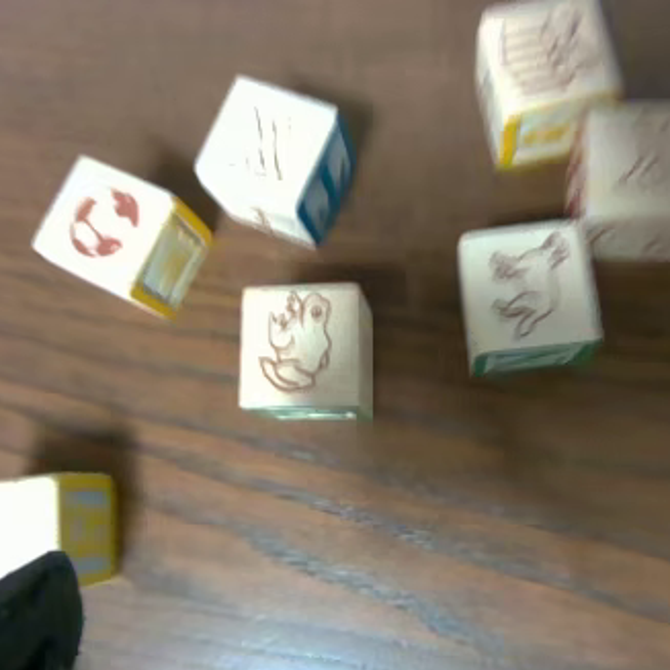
[request] Would a leftward swipe starting at the white block at column 525, row 265, as seen by the camera, head toward the red frog drawing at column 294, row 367?
[1] no
[2] yes
[reply] [2]
[request] If the red frog drawing were nudged slightly to the right in the image, would the gap between it and the white block at column 525, row 265 in the photo shrink?
[1] yes
[2] no
[reply] [1]
[request] In top-left-origin pixel coordinates, is the y of the white block at column 525, row 265 minus the y of the red frog drawing negative or positive?
[1] negative
[2] positive
[reply] [1]
